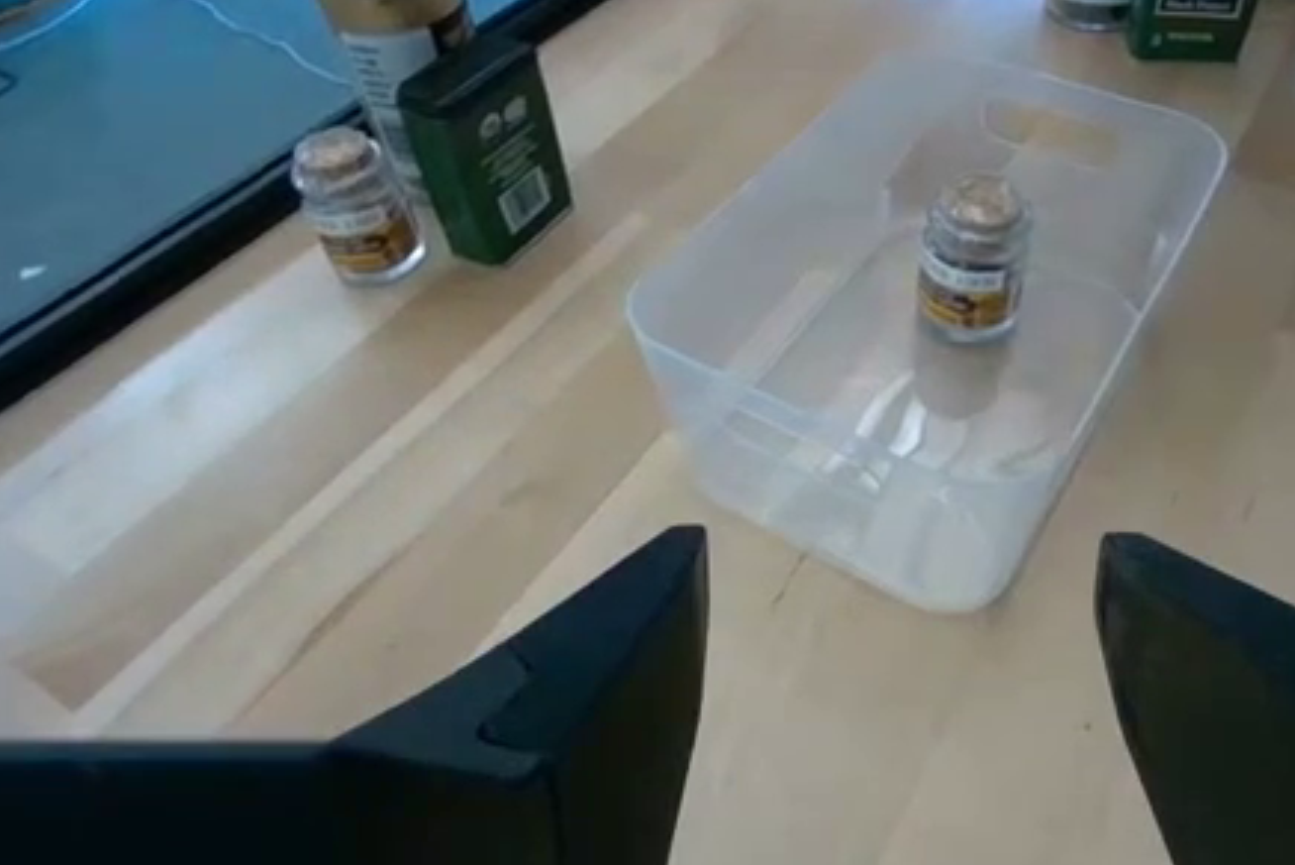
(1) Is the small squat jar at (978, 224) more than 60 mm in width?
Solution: No.
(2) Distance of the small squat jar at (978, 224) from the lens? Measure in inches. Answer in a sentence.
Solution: From where the picture was taken, the small squat jar at (978, 224) is about 13.8 in away.
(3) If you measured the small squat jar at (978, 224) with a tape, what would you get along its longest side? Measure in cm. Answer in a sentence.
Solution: Measured end to end, the small squat jar at (978, 224) is approximately 6.5 cm.
